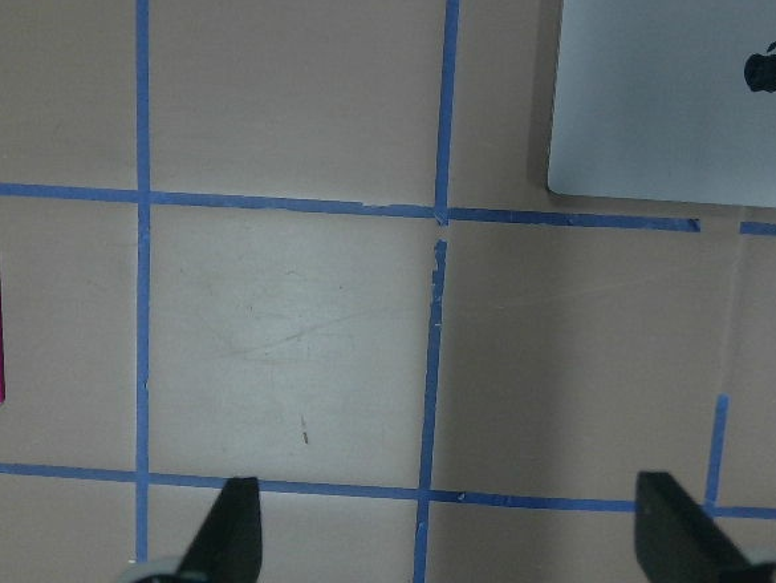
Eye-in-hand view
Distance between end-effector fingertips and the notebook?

16.3 inches

